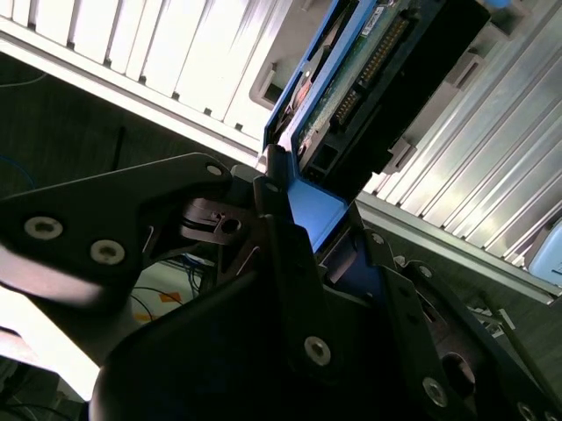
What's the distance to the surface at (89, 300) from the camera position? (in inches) 2.6 inches from the camera.
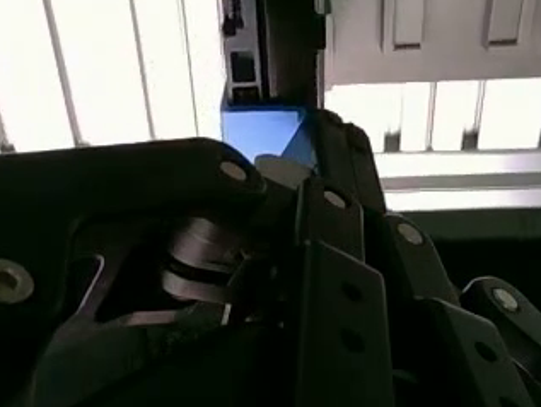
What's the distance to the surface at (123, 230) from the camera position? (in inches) 3.8 inches from the camera.
